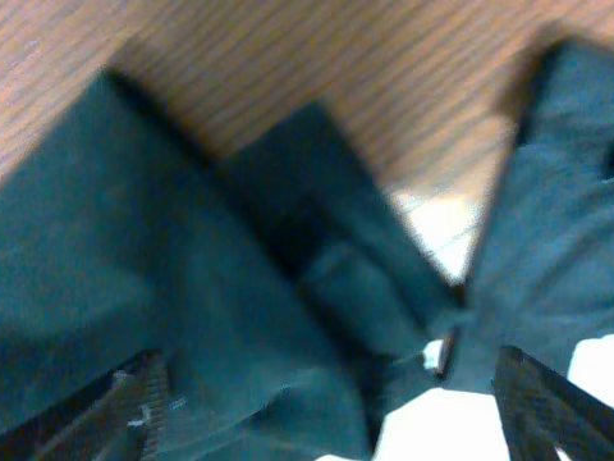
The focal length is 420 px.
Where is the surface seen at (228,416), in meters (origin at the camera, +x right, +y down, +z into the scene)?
(-0.030, 0.071, 0.159)

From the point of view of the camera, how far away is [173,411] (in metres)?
0.16

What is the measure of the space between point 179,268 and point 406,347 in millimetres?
87

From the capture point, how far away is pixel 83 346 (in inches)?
6.34

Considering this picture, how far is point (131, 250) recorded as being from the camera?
0.489 feet

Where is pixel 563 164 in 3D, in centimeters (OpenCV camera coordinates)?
(7.5, -1.9, 11.6)

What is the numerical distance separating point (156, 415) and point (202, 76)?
97 mm

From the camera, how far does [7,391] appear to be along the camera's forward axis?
16.8 cm

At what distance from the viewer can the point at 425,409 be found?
0.16 metres

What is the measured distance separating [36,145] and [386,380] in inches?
5.84

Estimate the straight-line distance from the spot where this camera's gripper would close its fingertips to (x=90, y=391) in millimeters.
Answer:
48

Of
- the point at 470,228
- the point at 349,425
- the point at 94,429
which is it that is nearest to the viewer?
the point at 94,429

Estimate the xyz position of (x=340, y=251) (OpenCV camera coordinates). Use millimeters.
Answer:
(12, 7, 144)

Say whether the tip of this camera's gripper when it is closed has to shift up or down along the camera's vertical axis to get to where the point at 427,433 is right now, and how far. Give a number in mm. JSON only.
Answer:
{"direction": "down", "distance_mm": 46}

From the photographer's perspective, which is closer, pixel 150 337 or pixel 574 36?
pixel 574 36

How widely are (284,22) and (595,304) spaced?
141 mm

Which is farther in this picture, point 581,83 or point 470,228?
point 470,228

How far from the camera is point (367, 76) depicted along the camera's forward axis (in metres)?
0.13

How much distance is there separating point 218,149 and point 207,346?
0.234 ft

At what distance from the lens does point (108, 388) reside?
0.07 meters

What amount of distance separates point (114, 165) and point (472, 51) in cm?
12.1

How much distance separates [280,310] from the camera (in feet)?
0.49

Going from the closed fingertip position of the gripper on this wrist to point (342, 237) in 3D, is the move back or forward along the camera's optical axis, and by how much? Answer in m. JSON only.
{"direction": "forward", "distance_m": 0.048}

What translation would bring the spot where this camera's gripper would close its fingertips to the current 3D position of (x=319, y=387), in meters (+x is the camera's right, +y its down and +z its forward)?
(0.000, 0.024, 0.060)

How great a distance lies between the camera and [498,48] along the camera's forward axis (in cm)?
12.3

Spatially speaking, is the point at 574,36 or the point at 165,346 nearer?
the point at 574,36

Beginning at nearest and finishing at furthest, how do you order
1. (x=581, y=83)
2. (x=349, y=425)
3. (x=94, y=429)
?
1. (x=94, y=429)
2. (x=581, y=83)
3. (x=349, y=425)
